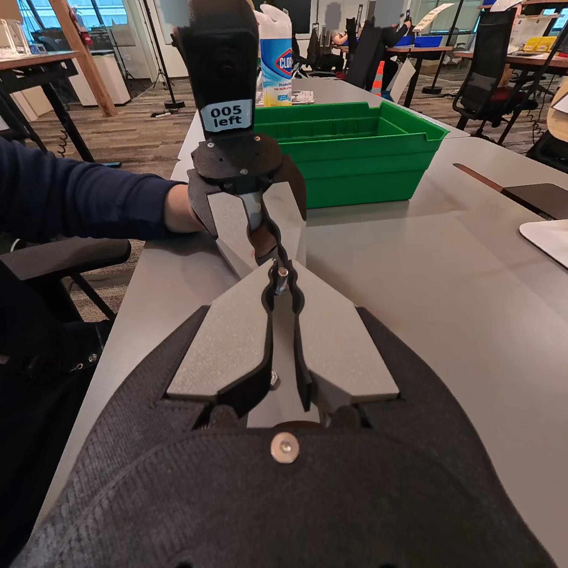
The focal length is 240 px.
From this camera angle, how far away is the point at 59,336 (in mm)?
295

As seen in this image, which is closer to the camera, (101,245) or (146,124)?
(101,245)

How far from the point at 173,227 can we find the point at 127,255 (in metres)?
0.189

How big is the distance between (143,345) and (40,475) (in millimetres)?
162

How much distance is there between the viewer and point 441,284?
268mm

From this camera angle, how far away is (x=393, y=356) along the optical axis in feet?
0.246

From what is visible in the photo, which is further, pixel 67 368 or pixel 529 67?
pixel 529 67

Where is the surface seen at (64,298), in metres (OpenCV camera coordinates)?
(-0.421, 0.027, 0.456)

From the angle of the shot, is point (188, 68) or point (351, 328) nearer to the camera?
point (351, 328)

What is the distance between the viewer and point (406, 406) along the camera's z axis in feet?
0.201

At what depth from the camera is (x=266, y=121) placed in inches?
17.86

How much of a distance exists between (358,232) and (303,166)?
11.9 centimetres

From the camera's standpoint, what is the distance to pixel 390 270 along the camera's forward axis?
286 millimetres

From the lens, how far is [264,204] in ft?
0.604

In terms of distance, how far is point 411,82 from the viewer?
3.572 metres

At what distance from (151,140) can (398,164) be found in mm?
3846

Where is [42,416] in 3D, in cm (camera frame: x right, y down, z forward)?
(-24.3, 13.4, 24.0)
